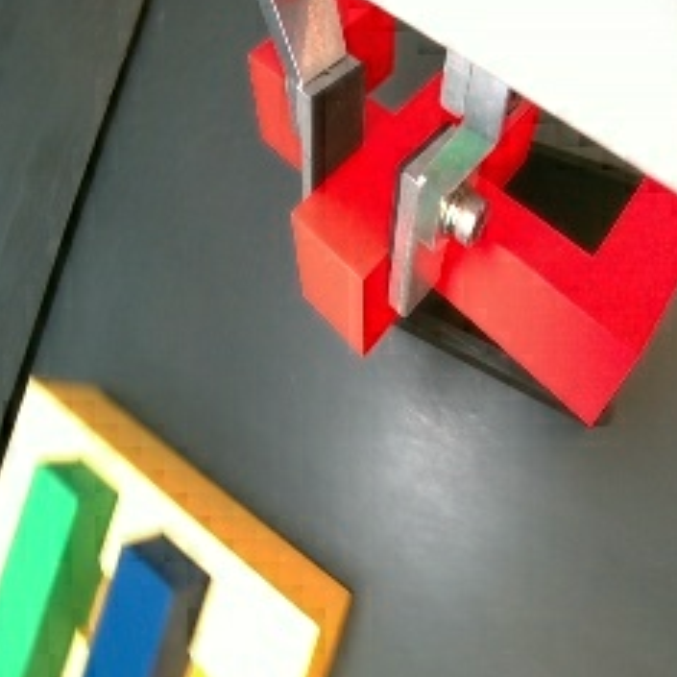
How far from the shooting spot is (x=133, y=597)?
21.9 cm

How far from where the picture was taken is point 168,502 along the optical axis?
251mm

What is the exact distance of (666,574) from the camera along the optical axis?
0.21 meters

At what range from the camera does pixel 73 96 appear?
1.179 ft

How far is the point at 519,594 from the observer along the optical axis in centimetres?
23.3

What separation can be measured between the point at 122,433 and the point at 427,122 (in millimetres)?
243

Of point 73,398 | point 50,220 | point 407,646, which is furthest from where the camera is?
point 50,220

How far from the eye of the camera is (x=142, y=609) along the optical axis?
216 mm

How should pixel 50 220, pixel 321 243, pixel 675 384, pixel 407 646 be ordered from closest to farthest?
pixel 321 243 < pixel 675 384 < pixel 407 646 < pixel 50 220

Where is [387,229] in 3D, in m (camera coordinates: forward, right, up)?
(0.149, 0.016, 0.027)

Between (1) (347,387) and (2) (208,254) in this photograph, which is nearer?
(1) (347,387)

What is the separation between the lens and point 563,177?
0.712 feet

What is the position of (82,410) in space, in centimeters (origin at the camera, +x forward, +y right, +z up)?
(29.8, -17.0, -3.6)

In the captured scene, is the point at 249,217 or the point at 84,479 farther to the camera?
the point at 249,217

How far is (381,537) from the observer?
262mm

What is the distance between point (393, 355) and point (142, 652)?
0.17 m

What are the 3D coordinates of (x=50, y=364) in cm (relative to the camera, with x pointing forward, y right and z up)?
(37.2, -23.9, -1.6)

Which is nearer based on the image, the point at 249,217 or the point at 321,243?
the point at 321,243

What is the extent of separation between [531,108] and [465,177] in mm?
75

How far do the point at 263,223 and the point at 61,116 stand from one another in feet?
0.62

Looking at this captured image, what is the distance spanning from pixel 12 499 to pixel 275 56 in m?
0.27

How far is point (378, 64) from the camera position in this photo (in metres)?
0.22

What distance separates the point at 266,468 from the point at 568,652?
0.18 meters
